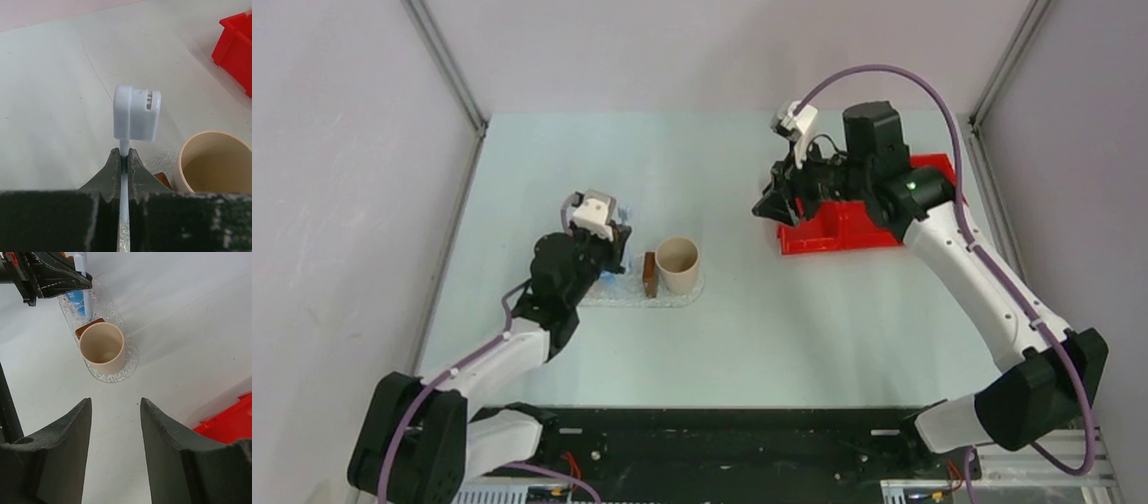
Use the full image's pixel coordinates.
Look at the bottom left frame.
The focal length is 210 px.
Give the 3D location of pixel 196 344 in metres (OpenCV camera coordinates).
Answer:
(0.150, -0.072, 0.445)

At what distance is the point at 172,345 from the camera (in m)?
0.45

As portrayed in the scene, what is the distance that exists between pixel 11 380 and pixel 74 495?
451mm

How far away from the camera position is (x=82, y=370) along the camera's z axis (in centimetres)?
45.5

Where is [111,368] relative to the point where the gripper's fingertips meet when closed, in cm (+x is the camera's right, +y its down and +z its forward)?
(-1.8, -3.6, 23.1)

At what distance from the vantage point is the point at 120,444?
407 mm

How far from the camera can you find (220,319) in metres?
0.45

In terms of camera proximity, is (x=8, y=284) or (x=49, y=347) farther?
(x=8, y=284)

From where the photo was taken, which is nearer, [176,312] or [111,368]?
[111,368]

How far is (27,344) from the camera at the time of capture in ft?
1.59

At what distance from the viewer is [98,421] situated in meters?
0.42

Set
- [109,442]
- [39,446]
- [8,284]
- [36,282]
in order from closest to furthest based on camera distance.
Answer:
[39,446], [36,282], [109,442], [8,284]

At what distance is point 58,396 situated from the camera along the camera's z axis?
44.5 centimetres

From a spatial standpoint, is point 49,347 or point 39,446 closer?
point 39,446

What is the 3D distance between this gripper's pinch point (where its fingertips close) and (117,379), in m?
0.29

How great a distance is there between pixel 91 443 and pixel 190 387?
23.1cm

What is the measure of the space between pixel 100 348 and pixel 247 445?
1.306 ft

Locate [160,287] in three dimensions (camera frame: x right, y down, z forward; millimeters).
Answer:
(81, -213, 489)

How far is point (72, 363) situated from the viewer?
1.514ft

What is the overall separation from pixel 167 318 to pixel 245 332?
167mm

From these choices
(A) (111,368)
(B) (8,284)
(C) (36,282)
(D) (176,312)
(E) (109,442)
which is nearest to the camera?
(C) (36,282)

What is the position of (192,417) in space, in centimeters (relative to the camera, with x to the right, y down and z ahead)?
(13.0, 7.8, 40.8)

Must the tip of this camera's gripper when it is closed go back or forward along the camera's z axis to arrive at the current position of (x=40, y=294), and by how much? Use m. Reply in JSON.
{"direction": "forward", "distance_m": 0.163}

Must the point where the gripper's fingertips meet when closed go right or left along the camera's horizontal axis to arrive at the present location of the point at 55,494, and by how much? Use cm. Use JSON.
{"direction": "left", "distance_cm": 1.7}

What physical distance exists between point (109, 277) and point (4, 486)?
543 mm

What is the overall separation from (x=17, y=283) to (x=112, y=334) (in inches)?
6.69

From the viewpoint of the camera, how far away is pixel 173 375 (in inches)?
17.04
